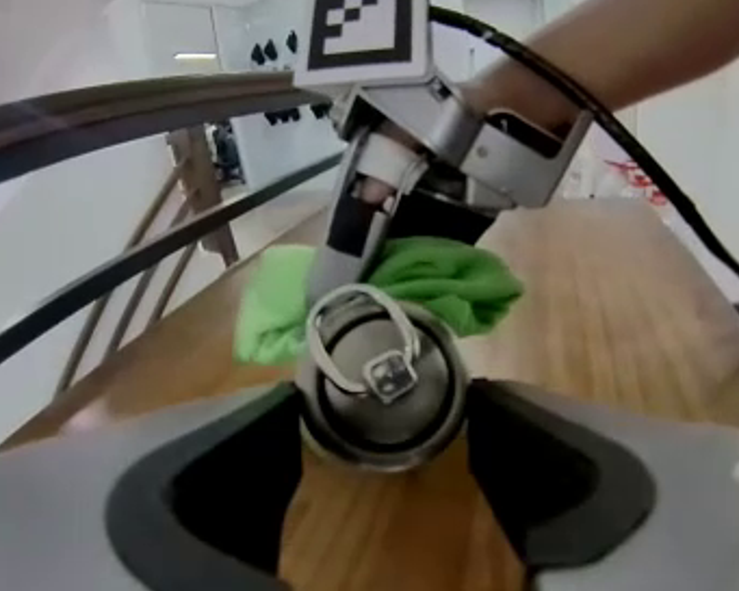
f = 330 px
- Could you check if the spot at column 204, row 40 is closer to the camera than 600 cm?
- yes
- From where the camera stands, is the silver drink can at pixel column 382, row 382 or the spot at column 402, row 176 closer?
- the silver drink can at pixel column 382, row 382
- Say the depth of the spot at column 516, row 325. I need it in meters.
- ~0.279 m
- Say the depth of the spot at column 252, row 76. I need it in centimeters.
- ~50.5 cm
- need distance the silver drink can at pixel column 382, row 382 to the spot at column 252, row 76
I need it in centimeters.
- ~63.6 cm
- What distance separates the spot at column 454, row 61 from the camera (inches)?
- ~99.2 in
